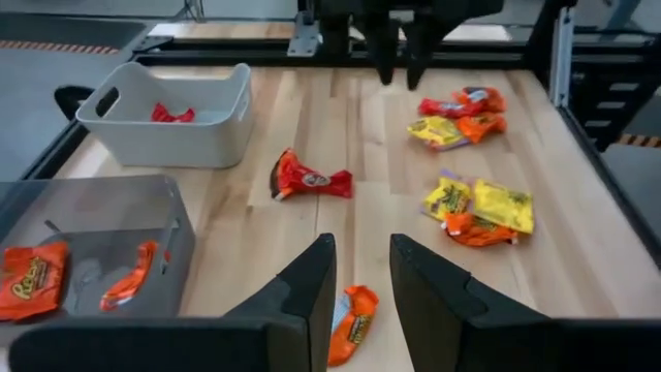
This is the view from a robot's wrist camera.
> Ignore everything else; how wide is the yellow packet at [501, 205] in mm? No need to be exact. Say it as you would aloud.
Sixty-seven millimetres.
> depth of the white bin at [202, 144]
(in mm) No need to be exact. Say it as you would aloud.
Four hundred eight millimetres.
